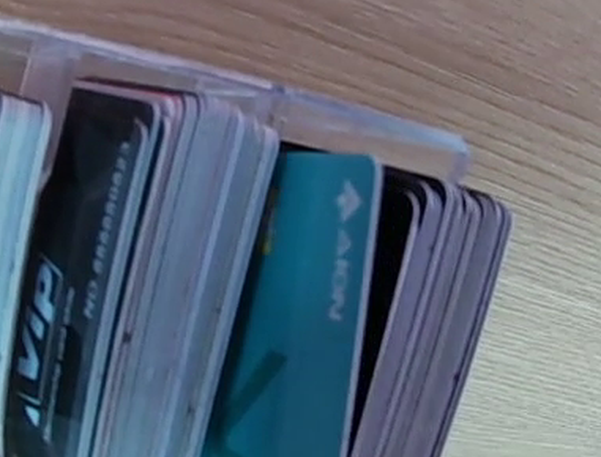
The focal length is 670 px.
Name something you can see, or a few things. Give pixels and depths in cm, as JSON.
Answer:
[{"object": "teal card", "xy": [295, 375], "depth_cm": 9.3}, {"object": "black card", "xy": [71, 312], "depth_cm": 10.1}]

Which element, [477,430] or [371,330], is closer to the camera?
[371,330]

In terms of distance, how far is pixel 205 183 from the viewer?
94 mm

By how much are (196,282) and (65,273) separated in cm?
2.4

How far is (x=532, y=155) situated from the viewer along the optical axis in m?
0.176

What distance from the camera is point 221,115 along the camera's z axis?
0.093 metres

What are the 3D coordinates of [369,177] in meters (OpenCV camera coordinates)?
(0.009, -0.006, 0.084)

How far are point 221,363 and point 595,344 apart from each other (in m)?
0.138

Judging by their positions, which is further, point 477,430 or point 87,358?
point 477,430

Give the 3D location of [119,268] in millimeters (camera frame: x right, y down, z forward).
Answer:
(-26, 6, 92)

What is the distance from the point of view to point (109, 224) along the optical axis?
0.311 feet

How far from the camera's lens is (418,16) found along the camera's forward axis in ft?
0.537

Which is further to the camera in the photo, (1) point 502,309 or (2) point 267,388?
(1) point 502,309

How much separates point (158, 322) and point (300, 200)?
2.7 cm

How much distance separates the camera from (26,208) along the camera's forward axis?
10.2 centimetres

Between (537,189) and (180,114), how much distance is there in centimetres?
12.0

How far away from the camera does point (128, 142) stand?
0.094 m

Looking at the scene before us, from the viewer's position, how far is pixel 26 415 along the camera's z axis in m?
0.110
